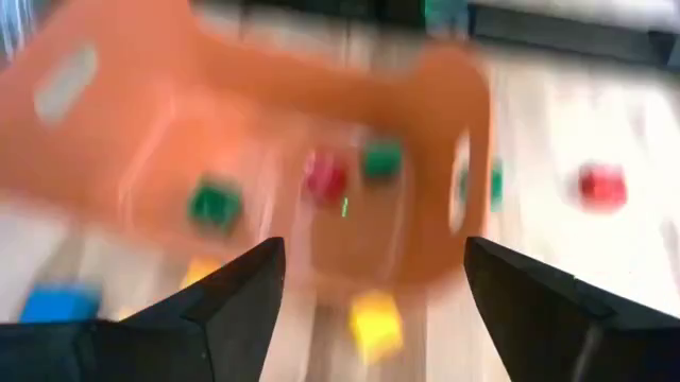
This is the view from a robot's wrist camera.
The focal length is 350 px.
> Which has the larger distance to the camera, pixel (447, 64) or the red block seen at (323, 174)?
The red block seen at (323, 174)
> Could you estimate how far pixel (648, 116) is from the camera (centimetres)?
38.3 centimeters
> camera to pixel (74, 173) longer than camera to pixel (150, 123)? Answer yes or no.
No
> What's the camera's distance to pixel (245, 192) (centimetres)?
29.9 centimeters
> Please tell me whether pixel (528, 345) or pixel (138, 153) is farther from the camera.
Pixel (138, 153)
> Distance from pixel (447, 64) to the red block seen at (323, 174) (centimetres)?
13.4 centimeters
